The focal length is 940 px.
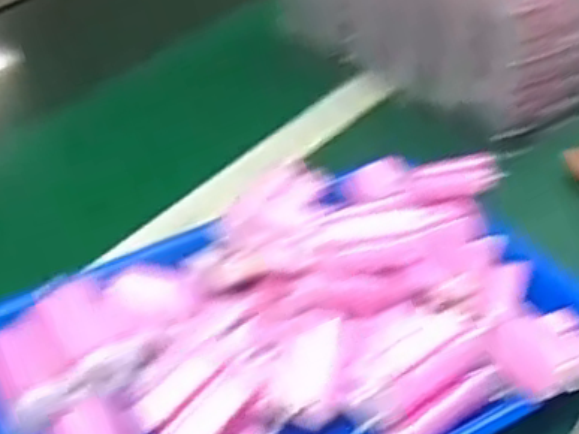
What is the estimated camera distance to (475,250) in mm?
565

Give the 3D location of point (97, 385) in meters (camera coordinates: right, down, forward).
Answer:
(-0.104, 0.094, 0.531)

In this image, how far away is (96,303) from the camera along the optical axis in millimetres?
569

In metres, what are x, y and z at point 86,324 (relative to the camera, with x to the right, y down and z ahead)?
(-0.117, 0.063, 0.563)

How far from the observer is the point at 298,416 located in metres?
0.48

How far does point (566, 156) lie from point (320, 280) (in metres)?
0.26

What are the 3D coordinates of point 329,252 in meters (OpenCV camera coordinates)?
(0.024, 0.021, 0.548)

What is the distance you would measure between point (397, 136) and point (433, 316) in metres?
0.26

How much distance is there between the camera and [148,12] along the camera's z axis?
71.86 inches

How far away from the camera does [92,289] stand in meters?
0.57

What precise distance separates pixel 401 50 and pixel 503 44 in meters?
0.09

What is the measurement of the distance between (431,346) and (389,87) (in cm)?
31.3

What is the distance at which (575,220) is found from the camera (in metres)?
0.67

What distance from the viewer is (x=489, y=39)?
2.477ft

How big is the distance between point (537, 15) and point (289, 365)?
1.183ft

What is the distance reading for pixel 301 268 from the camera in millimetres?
545

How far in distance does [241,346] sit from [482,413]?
13.4cm

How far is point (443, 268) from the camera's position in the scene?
1.778 ft
